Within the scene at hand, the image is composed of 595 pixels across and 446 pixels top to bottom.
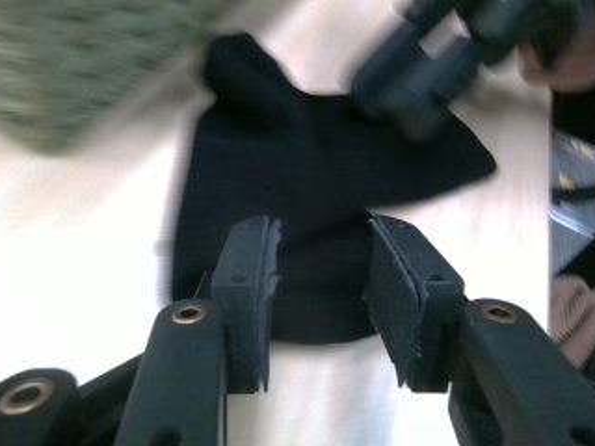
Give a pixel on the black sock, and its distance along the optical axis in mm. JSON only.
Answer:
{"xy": [307, 175], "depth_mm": 172}

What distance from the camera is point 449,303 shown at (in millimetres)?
74

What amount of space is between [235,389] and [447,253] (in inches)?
5.05

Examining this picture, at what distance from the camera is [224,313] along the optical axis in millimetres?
71

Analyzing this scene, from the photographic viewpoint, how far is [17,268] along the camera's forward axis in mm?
122

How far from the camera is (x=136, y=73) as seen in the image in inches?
6.67

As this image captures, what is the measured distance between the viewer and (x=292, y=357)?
0.132 meters

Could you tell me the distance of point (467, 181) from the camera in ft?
0.673

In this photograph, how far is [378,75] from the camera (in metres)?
0.178

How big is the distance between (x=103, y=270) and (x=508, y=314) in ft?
0.382

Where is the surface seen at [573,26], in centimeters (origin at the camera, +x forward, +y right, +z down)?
(14.1, 9.5, -6.8)

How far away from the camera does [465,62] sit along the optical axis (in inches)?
6.01

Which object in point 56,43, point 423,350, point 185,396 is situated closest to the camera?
point 185,396

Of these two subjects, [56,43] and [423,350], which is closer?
[423,350]

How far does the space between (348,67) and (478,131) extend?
0.082m

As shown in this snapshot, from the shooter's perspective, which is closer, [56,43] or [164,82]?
[56,43]

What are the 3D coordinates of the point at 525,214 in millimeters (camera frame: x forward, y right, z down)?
(204, 113, -4)
